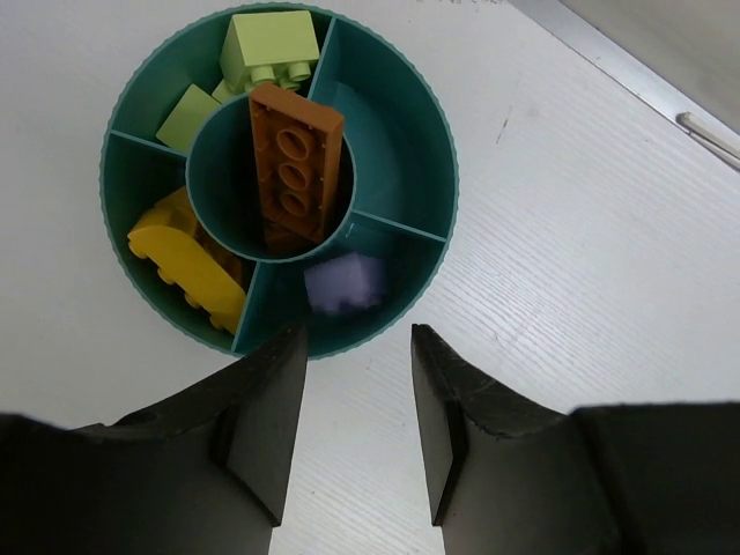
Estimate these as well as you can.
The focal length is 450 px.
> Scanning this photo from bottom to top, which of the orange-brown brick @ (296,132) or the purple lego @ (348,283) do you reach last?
the orange-brown brick
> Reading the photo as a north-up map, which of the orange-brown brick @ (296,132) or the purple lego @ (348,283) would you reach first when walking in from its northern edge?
the orange-brown brick
